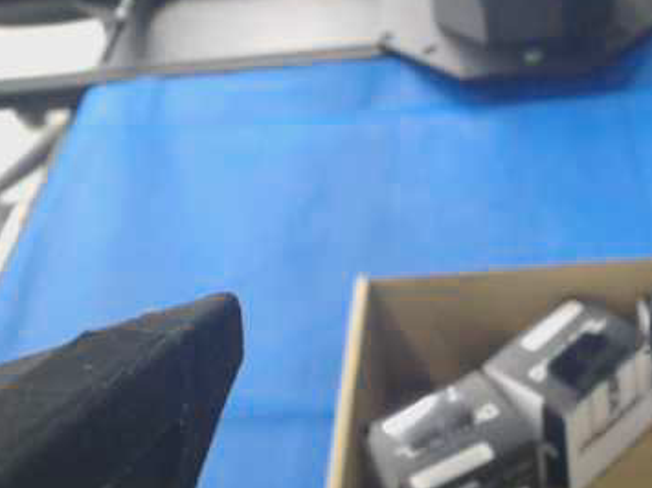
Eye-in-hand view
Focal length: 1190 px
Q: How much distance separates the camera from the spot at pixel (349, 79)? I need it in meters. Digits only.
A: 0.82
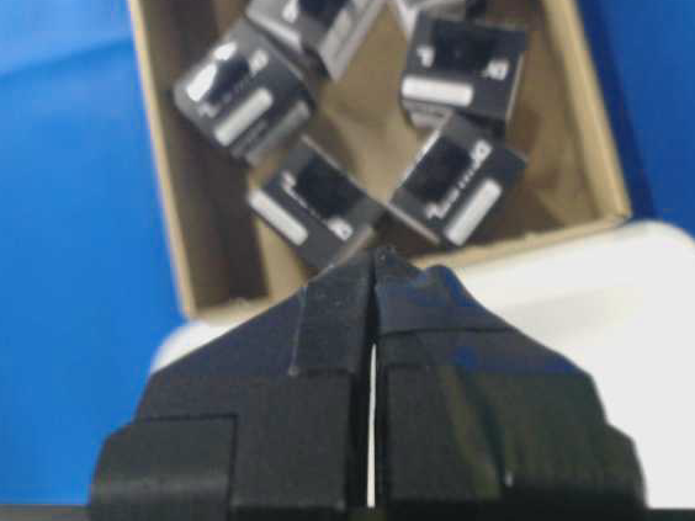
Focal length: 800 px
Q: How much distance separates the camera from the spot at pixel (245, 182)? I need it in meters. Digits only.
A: 0.47
